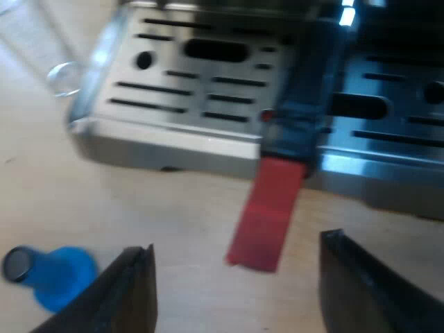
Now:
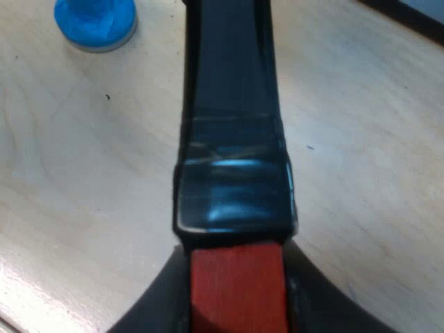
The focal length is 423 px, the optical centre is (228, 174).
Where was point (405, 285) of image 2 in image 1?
out of view
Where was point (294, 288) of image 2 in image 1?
on the gripper
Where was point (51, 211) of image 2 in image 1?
out of view
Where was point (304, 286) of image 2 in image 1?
on the gripper
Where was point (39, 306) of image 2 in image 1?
out of view
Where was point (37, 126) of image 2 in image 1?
out of view
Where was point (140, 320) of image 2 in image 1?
on the gripper
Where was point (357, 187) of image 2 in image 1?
out of view
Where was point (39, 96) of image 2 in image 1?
out of view
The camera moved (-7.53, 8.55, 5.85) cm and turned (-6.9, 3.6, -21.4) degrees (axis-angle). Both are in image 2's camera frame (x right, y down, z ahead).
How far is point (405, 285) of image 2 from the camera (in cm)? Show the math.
Same point in image 1: out of view, so can't triangulate
Estimated depth ≈ 24.0 cm
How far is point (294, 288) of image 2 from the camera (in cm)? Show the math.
Same point in image 1: it moves with the camera, so can't triangulate
Estimated depth ≈ 8.4 cm
